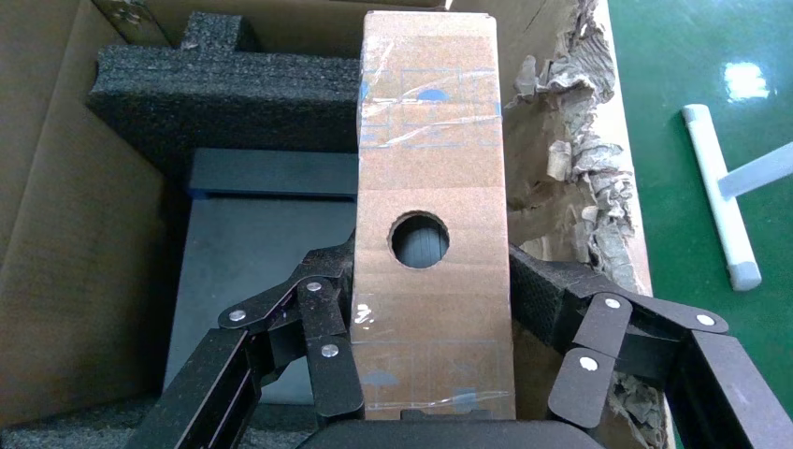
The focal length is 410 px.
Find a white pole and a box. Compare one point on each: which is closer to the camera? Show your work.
White pole: at (742, 264), depth ≈ 120.7 cm
Box: at (92, 228), depth ≈ 32.0 cm
Comparison: 32.0 < 120.7
Closer: box
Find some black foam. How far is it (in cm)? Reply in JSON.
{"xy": [210, 94], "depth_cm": 31.1}
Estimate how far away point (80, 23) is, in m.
0.307
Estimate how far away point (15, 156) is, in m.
0.256
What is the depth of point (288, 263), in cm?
38.9
